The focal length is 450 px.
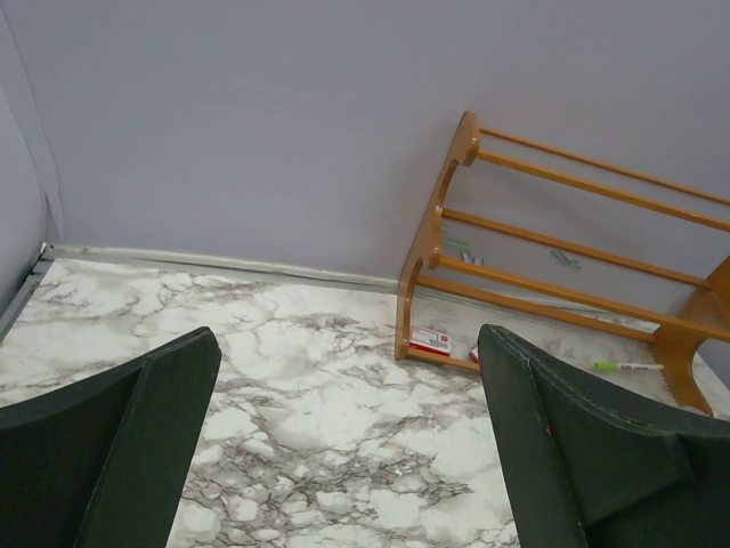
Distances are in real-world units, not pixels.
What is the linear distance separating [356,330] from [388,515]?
0.262 metres

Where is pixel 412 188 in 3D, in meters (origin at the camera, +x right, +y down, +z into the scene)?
(0.064, -0.134, 0.662)

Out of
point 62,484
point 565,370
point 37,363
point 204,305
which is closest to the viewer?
point 62,484

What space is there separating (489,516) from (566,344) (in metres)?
0.361

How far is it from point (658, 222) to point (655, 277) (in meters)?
0.099

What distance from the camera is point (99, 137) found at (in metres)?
0.569

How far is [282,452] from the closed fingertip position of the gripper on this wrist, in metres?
0.398

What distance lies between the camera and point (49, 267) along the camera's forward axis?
0.608 m

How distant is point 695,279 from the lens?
712 millimetres

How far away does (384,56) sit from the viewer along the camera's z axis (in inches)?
21.21

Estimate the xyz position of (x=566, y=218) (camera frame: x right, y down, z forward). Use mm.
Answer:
(321, -100, 724)

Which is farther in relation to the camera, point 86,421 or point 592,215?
point 592,215

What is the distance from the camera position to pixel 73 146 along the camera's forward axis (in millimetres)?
572

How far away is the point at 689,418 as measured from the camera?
7.3 centimetres

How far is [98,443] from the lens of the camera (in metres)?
0.082

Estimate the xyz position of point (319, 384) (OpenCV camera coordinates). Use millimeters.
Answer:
(-64, 134, 577)

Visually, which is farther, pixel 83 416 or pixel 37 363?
pixel 37 363

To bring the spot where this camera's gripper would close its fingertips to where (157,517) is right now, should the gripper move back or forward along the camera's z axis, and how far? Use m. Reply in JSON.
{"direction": "back", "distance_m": 0.044}

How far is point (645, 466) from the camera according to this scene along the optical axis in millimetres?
62

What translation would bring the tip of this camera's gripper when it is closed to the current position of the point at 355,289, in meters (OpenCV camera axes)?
(-0.015, -0.003, 0.584)

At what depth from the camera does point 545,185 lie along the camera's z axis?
68.1 centimetres

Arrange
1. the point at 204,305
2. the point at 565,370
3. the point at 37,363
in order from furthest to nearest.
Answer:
the point at 204,305
the point at 37,363
the point at 565,370

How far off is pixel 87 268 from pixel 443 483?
1.817 ft

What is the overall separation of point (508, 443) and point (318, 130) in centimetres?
53.9

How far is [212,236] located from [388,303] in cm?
29.3

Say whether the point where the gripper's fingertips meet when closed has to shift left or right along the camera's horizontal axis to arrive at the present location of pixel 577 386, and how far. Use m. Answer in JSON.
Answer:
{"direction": "right", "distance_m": 0.050}

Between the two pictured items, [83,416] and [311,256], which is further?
[311,256]
